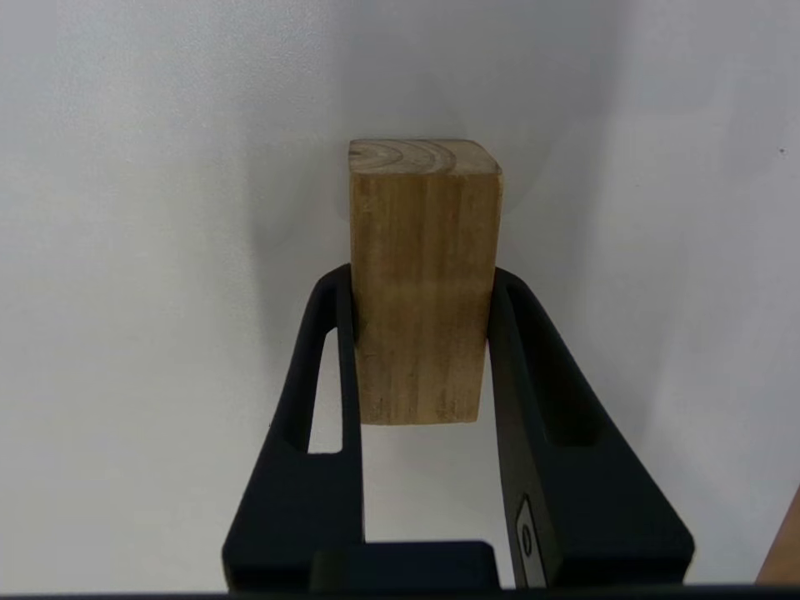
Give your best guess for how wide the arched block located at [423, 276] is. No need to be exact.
The span of the arched block located at [423, 276] from edge to edge is 0.03 m.
